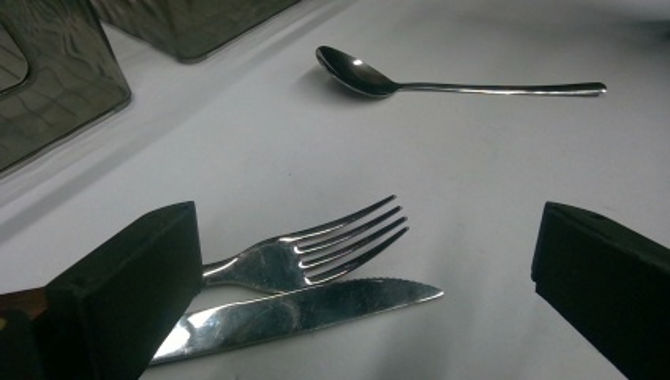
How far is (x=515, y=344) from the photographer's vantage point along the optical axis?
123mm

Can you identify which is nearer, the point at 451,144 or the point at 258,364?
the point at 258,364

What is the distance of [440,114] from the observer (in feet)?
0.65

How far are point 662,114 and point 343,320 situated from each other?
0.25 metres

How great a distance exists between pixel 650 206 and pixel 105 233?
251 mm

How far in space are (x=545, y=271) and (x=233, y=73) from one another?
18.8cm

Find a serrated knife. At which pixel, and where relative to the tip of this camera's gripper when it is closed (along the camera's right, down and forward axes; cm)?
[316, 309], offset (-1.6, 3.5, 0.9)

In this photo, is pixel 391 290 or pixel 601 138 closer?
pixel 391 290

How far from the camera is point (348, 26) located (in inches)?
9.87

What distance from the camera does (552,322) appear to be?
0.425ft

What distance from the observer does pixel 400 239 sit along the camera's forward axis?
0.14 m

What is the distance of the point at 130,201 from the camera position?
0.14m

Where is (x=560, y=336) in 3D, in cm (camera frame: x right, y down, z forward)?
(8.4, 5.4, 12.7)

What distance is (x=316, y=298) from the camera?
124 millimetres

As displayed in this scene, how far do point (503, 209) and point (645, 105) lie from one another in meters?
0.15

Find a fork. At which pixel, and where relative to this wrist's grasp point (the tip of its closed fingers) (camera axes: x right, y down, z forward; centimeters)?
[316,255], offset (-1.7, 1.9, 2.3)

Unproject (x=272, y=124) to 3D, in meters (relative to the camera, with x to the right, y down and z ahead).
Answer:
(-0.033, -0.035, 0.181)

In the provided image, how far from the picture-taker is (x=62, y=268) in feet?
0.41

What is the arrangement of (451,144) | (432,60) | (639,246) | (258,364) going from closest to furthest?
(639,246)
(258,364)
(451,144)
(432,60)
